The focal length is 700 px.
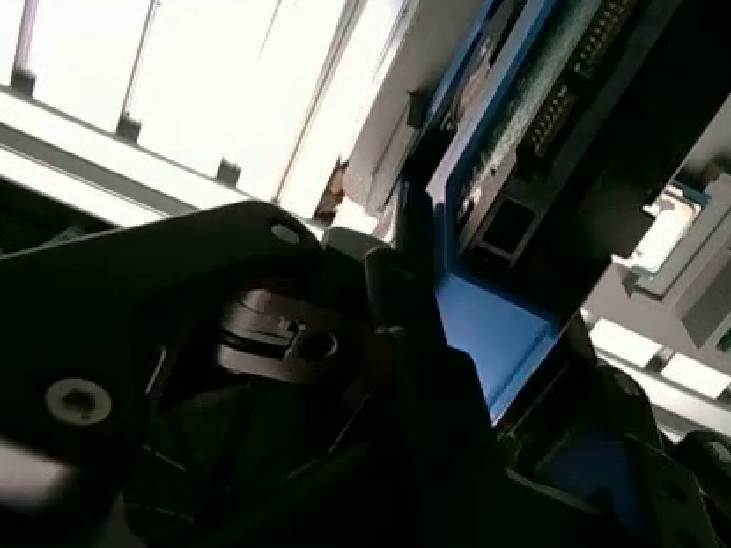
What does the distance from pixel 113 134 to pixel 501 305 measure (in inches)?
8.19

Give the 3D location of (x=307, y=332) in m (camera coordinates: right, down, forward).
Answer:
(-0.009, 0.009, 0.111)

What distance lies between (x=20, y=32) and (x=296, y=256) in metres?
0.20

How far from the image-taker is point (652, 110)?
0.10 metres

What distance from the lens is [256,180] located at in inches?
10.92

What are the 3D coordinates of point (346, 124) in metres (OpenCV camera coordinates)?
(-0.007, -0.055, 0.264)

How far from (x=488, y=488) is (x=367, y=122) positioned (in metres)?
0.20

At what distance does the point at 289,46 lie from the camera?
253 mm

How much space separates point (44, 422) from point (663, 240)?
233 mm

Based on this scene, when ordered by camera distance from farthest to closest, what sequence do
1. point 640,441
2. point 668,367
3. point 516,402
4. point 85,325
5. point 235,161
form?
1. point 668,367
2. point 235,161
3. point 516,402
4. point 640,441
5. point 85,325

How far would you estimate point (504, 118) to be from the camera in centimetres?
12.4

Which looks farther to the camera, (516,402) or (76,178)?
(76,178)

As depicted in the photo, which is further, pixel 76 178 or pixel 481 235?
pixel 76 178

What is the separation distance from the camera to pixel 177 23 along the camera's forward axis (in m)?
0.25

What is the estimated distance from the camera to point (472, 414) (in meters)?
0.09

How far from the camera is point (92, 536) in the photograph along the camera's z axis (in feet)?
0.22

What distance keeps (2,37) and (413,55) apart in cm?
14.7

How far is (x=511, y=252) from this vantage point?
11.2cm

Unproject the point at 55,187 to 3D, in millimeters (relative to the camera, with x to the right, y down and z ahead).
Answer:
(-121, -34, 285)

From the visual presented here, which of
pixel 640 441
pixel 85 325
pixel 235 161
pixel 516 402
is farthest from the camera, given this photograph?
pixel 235 161

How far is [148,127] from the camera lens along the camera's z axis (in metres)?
0.27

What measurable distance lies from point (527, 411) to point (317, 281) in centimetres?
4.6

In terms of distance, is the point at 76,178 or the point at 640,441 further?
the point at 76,178
